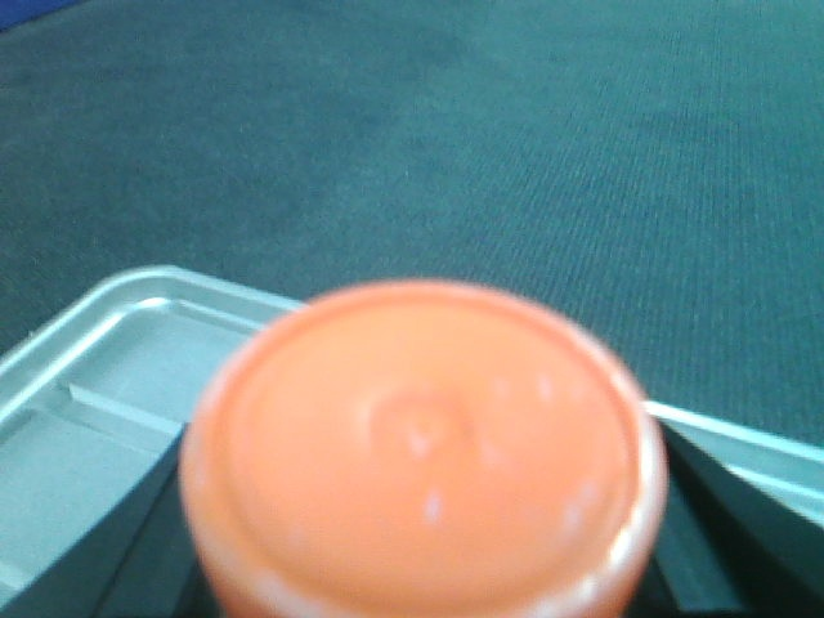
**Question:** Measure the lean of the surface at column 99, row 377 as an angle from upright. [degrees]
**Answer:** About 89 degrees

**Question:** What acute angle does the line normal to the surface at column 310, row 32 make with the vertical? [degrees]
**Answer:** About 0 degrees

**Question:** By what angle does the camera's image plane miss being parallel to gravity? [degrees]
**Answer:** About 41 degrees

